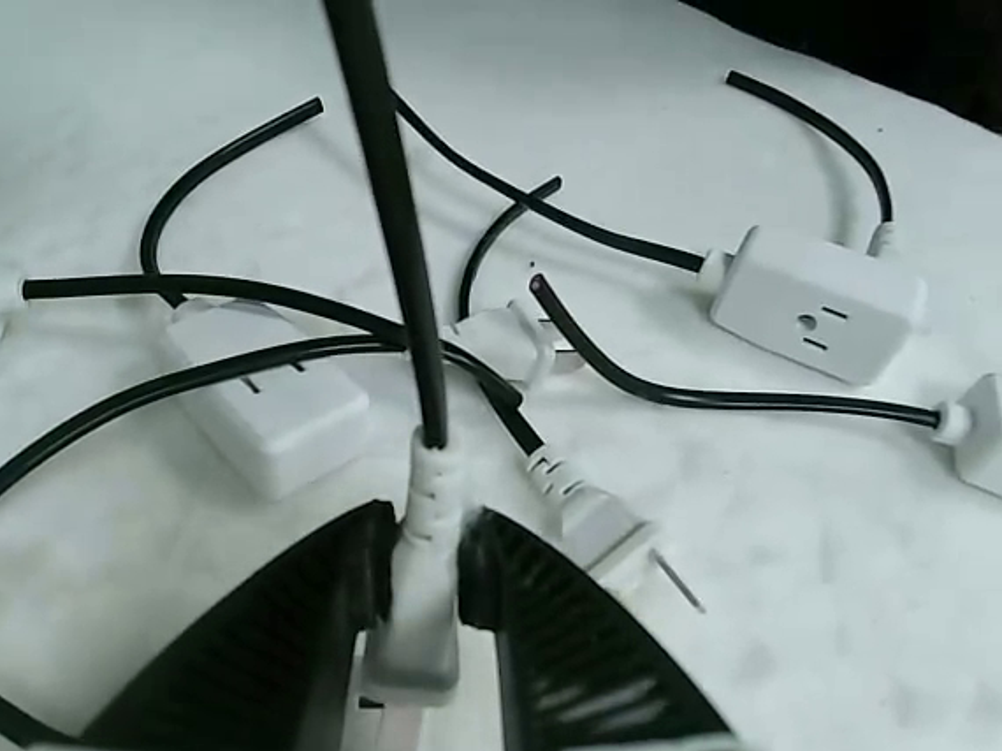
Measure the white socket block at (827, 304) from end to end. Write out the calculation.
Real size: about 5.4 cm
Edge pixels: (711, 258), (907, 336)
Apparent size = sqrt((907 - 711)^2 + (336 - 258)^2) = 211 px
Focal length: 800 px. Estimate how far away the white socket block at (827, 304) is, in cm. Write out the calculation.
Distance from the camera = focal length * real size / apparent size = 800 * 5.4 / 211 = 20.5 cm
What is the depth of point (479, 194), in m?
0.291
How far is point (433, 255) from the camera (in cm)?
26.6
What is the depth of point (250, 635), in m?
0.100
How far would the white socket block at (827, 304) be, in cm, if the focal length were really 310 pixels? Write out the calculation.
Distance from the camera = focal length * real size / apparent size = 310 * 5.4 / 211 = 7.9 cm
